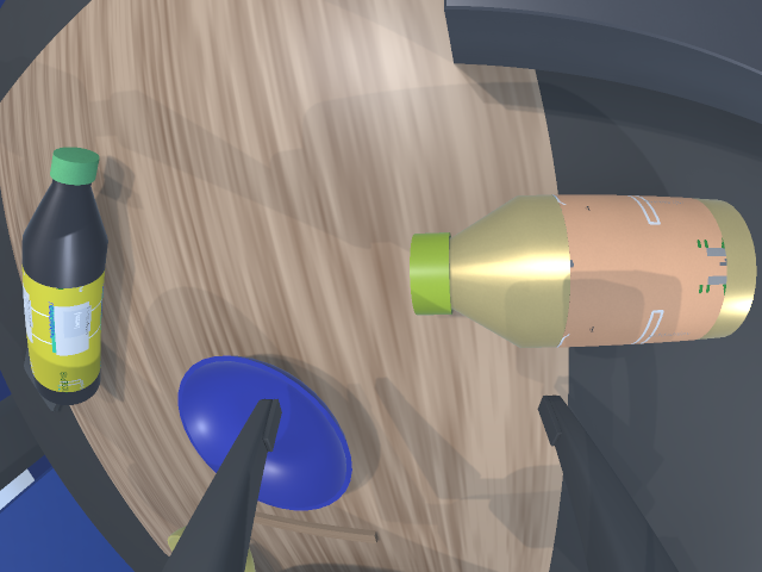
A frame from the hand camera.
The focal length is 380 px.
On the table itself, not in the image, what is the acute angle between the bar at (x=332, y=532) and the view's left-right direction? 9 deg
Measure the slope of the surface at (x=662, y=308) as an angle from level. 11 deg
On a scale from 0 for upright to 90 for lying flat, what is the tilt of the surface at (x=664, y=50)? 0 deg
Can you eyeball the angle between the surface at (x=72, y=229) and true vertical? 22 deg
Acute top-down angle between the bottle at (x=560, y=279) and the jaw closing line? 5 deg
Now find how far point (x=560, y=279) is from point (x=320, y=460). 0.173 m
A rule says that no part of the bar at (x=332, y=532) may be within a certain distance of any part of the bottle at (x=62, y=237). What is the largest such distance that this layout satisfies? 0.132 m
